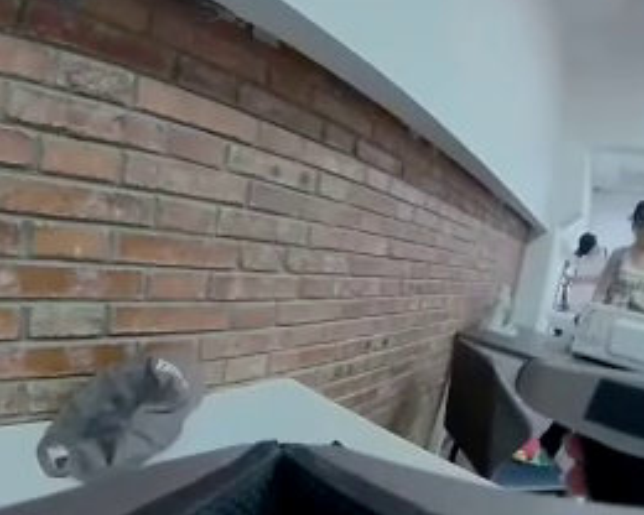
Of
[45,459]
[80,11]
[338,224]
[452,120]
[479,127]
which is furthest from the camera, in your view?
[479,127]

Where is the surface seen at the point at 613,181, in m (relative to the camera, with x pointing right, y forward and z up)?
(3.681, 4.141, 0.940)

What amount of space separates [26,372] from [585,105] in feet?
11.106

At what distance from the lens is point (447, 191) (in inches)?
54.13

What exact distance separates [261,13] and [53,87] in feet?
1.106

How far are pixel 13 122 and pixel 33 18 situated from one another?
144 mm

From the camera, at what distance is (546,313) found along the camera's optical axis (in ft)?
8.637

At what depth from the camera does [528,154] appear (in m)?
1.741

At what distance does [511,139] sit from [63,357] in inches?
66.05

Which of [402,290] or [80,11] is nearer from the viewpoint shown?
[80,11]

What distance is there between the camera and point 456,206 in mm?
1475

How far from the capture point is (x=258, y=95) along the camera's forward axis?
65.8 cm

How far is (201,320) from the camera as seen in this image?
649 mm

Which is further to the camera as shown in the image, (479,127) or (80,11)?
(479,127)

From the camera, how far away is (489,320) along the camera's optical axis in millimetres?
1971

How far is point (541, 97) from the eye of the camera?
6.157 ft

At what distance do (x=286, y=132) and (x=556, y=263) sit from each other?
2677 millimetres

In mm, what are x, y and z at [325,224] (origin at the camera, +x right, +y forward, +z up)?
(9, 868, 78)

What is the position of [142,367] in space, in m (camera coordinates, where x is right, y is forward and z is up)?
(-0.252, 0.478, -0.158)

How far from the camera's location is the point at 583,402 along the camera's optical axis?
0.132 metres

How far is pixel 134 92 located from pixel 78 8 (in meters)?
0.147

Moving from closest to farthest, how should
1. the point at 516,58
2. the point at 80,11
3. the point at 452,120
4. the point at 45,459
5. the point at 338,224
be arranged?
the point at 45,459 < the point at 80,11 < the point at 338,224 < the point at 452,120 < the point at 516,58

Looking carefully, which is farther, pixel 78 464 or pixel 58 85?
pixel 58 85
